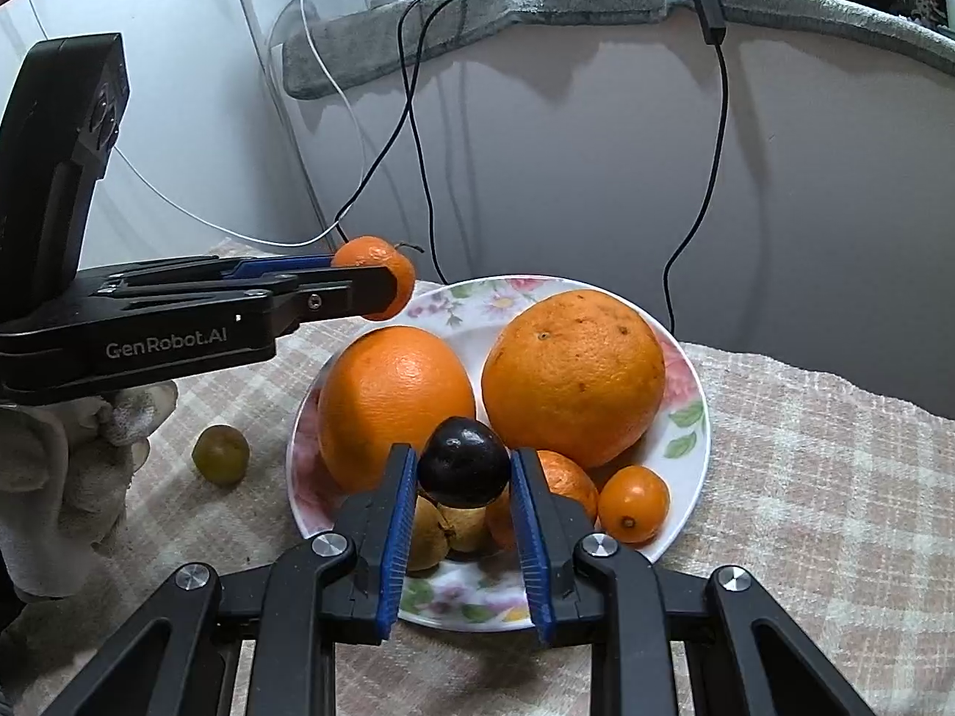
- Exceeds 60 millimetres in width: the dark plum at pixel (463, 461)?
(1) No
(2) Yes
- 1
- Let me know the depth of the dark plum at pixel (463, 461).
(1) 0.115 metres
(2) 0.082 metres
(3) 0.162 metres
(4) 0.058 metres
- 1
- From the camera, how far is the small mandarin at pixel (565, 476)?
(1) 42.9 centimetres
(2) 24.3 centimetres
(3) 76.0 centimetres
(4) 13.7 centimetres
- 4
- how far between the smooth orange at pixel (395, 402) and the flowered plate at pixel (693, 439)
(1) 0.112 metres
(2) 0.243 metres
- 1
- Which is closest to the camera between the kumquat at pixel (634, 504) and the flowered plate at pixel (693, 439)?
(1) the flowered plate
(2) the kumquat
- 2
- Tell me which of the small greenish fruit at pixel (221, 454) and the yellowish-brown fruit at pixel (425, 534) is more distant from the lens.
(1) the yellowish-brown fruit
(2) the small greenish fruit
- 2
